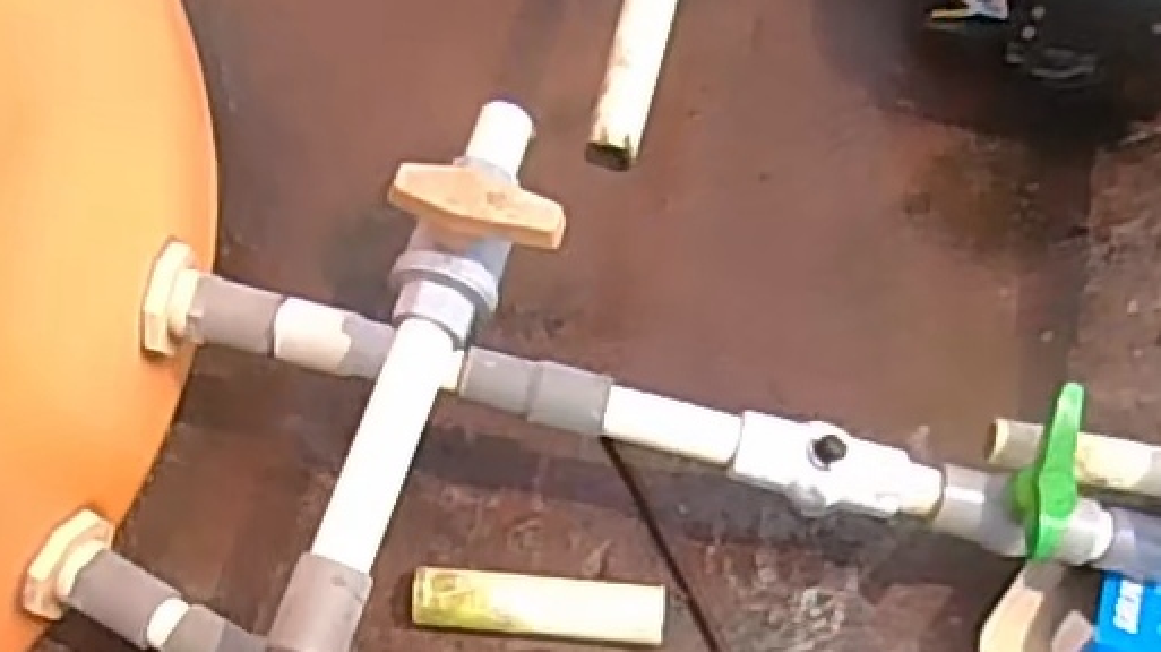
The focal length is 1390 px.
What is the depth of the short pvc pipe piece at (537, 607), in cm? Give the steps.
Edge pixels: (410, 596), (665, 620)
Actual size: about 14.2 cm
Size in the image = sqrt((665 - 410)^2 + (620 - 596)^2) = 256 px
Depth = focal length * actual size / size in the image = 1390 * 14.2 / 256 = 77.1 cm
